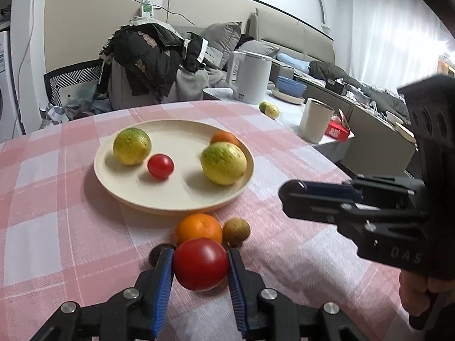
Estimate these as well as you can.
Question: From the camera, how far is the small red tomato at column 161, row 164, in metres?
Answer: 0.244 m

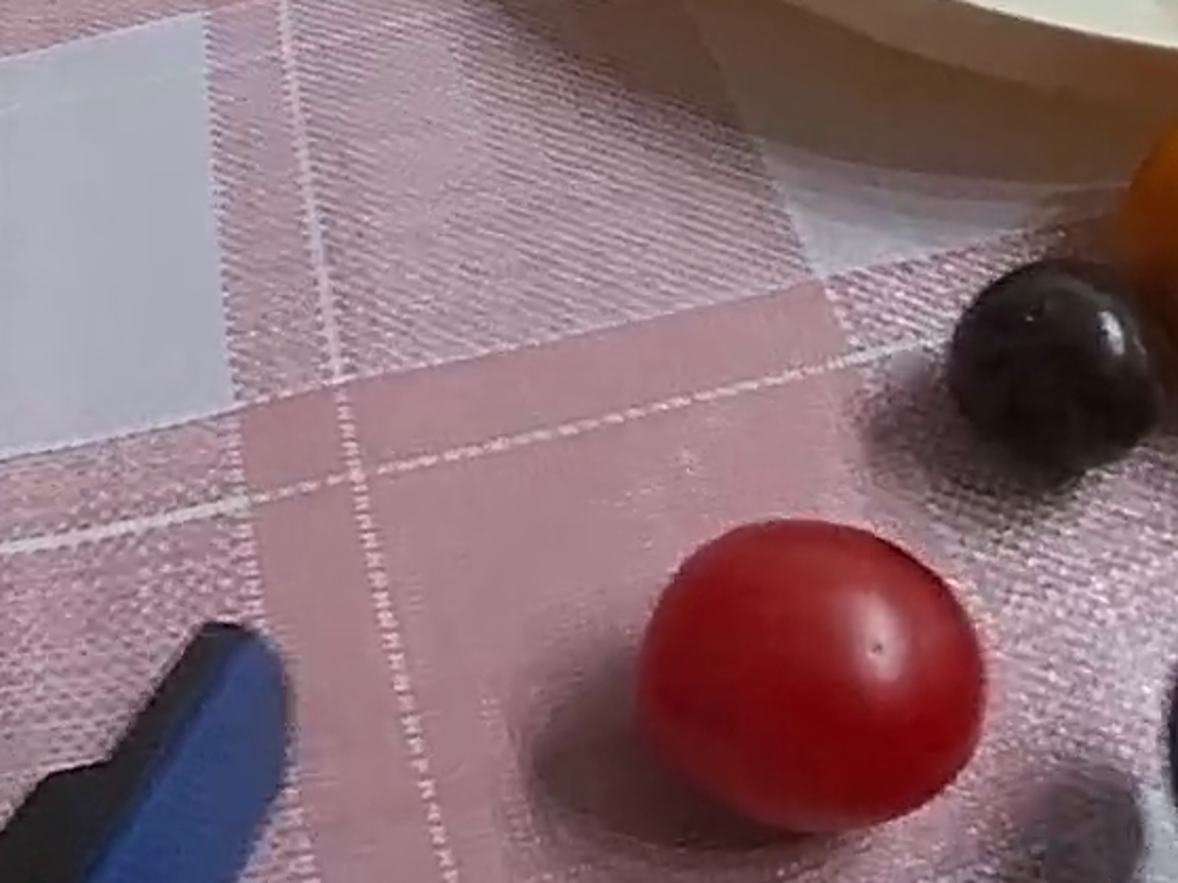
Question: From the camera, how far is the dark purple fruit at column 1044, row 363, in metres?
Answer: 0.146 m

